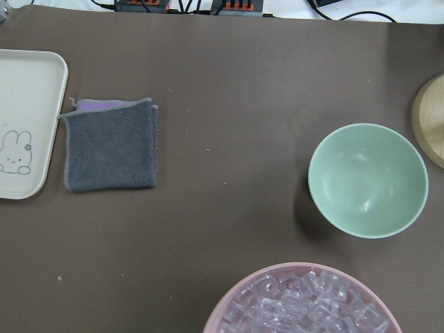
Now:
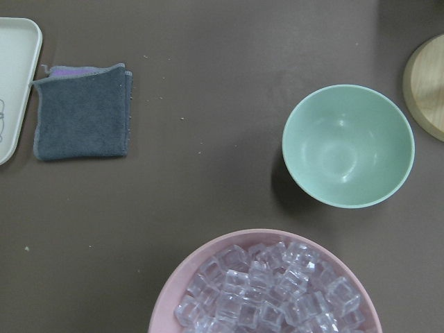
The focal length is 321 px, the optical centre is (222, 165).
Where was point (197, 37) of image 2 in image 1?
[219, 72]
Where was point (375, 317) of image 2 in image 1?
out of view
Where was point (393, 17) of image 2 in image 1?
[400, 56]
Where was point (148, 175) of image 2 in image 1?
[176, 205]
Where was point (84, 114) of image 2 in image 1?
[113, 146]
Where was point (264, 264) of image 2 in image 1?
[297, 292]
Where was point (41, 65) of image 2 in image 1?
[68, 98]
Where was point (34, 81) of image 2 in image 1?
[62, 114]
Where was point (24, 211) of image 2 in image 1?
[55, 242]
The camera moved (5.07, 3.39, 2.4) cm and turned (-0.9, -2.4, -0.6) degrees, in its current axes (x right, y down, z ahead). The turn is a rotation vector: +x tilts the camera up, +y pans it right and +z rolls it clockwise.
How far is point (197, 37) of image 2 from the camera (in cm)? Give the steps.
Match in image 1: (219, 72)
Lens distortion: small
Without the rotation = (219, 72) rotated by (0.9, 2.4, 0.6) degrees = (233, 66)
Parallax in x = 233 − 197 = 36 px
Pixels from centre = 233 − 222 = 11 px
Depth = (focal length × move right − pixels from centre × move ahead) ÷ parallax = (321 × 5.07 − 11 × 2.4) ÷ 36 = (1627.47 − 26.4) ÷ 36 = 1601.07 ÷ 36 = 44.5 cm
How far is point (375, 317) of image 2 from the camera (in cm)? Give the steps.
Match in image 1: out of view, so can't triangulate
Estimated depth ≈ 26.7 cm
